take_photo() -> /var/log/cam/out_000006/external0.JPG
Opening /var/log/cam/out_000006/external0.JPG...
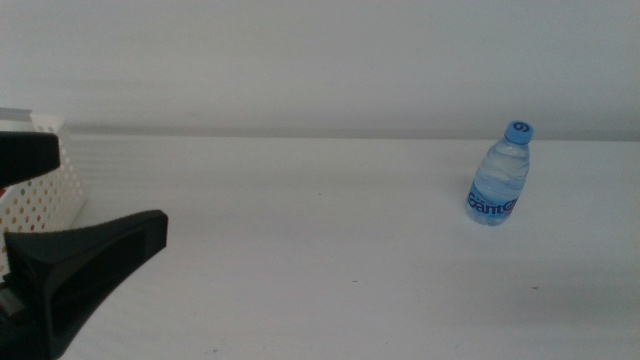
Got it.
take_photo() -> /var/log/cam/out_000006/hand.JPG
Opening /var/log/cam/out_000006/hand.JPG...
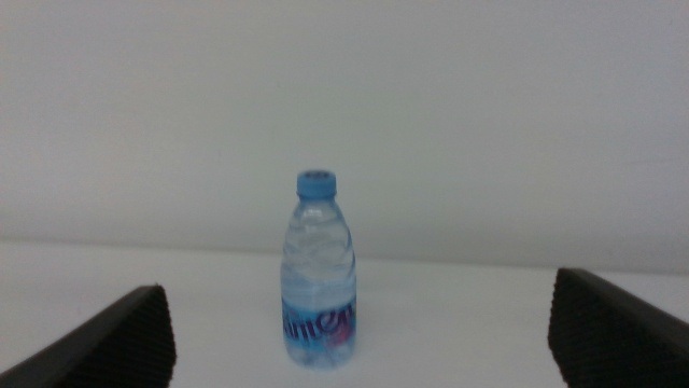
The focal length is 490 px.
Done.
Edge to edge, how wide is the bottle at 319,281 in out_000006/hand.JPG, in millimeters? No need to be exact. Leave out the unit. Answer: 59
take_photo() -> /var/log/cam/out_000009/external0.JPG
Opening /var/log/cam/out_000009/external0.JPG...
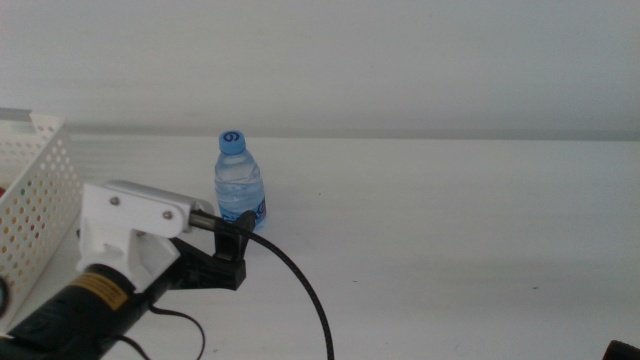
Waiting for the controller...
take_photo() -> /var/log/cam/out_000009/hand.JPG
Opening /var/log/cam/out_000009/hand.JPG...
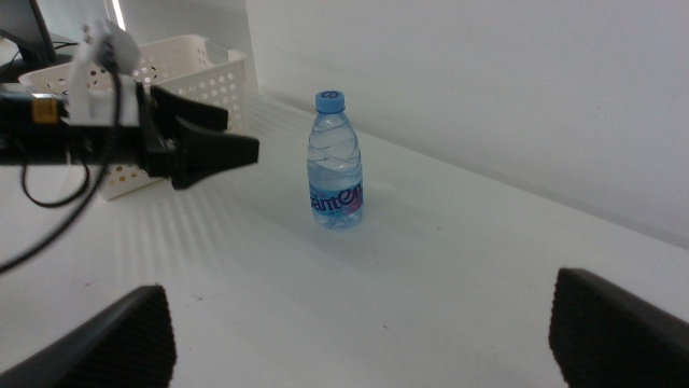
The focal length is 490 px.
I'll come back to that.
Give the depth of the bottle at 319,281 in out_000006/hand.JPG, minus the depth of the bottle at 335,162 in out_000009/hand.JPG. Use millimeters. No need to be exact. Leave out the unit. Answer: -165
